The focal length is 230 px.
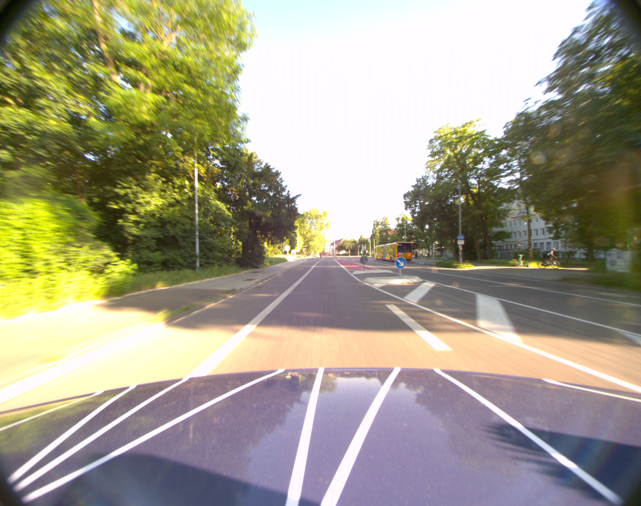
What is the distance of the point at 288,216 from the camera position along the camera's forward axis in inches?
837

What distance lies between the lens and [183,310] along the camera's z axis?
6784 mm

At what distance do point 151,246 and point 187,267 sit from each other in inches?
103

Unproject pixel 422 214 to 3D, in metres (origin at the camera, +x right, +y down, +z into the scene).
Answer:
(13.22, -5.36, 29.64)

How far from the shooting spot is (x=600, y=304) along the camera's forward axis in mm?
6709

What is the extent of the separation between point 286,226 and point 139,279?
39.5 ft

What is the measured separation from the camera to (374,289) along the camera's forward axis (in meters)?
9.91

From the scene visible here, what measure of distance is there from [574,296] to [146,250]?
19004 mm

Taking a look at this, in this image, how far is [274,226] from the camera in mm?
19280

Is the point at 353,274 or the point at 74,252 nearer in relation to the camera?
the point at 74,252

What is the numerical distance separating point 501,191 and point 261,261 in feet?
87.8

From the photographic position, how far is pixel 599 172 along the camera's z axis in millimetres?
7713

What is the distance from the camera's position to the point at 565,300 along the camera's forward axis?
734 centimetres

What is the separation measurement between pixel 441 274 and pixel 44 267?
20053 mm

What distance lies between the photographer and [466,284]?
36.4 ft

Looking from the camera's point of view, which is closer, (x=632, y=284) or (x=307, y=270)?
(x=632, y=284)

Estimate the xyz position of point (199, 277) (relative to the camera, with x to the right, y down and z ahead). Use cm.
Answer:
(-709, 129, 1302)

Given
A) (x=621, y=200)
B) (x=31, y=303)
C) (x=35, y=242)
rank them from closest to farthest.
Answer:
(x=31, y=303), (x=35, y=242), (x=621, y=200)

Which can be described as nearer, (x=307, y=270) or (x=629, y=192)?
(x=629, y=192)

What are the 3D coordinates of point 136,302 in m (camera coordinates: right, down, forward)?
(-6.37, 1.59, 7.72)

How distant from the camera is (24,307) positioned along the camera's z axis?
17.6 ft

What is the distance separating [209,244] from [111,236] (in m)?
4.70

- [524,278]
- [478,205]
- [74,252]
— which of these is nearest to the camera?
[74,252]
